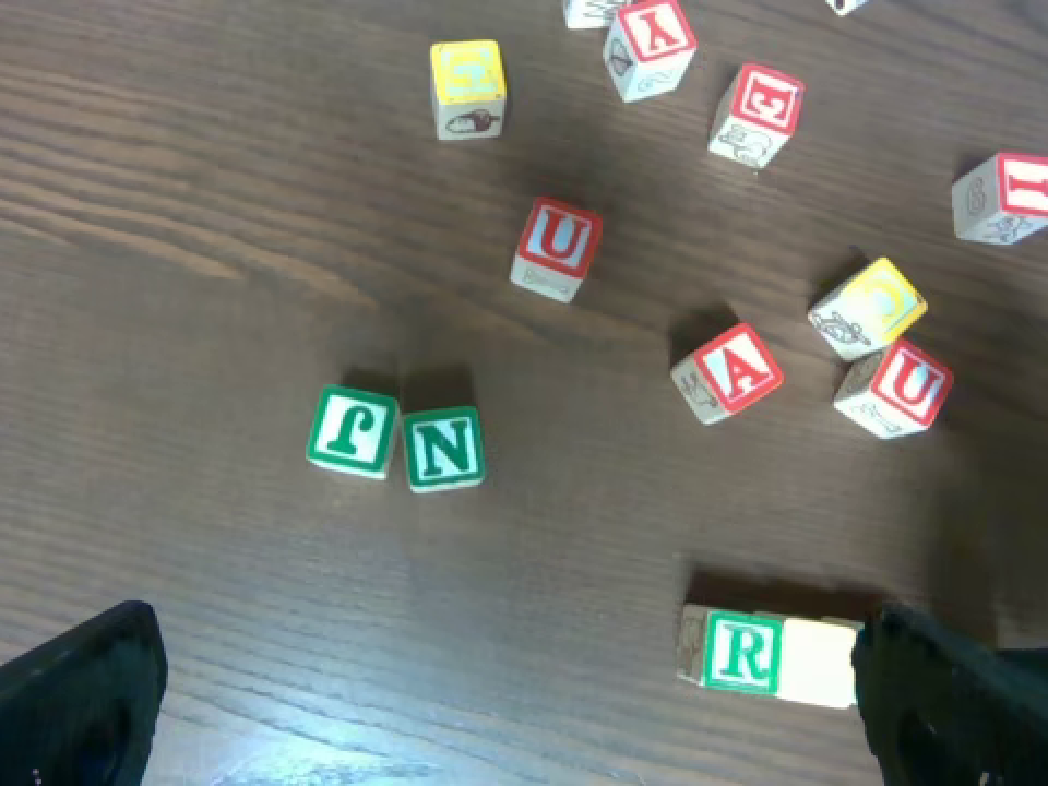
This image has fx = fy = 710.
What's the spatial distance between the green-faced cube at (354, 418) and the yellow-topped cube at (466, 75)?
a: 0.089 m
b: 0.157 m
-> b: 0.157 m
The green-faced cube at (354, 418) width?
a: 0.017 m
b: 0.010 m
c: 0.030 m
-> c: 0.030 m
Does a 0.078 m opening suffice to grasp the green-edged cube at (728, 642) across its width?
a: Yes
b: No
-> a: Yes
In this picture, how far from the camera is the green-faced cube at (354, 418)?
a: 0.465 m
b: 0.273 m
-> b: 0.273 m
